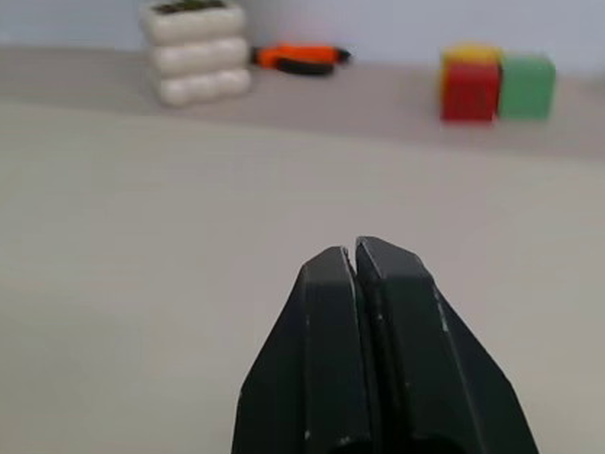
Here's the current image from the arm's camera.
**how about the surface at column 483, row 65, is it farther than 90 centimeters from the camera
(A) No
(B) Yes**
A

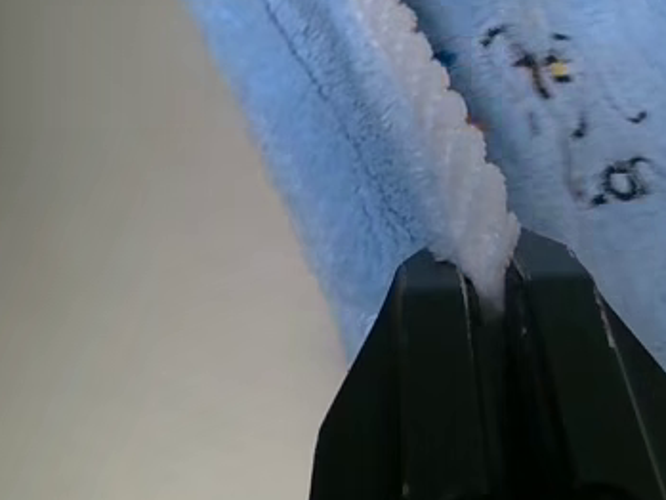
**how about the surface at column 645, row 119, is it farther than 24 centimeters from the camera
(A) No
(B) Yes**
A

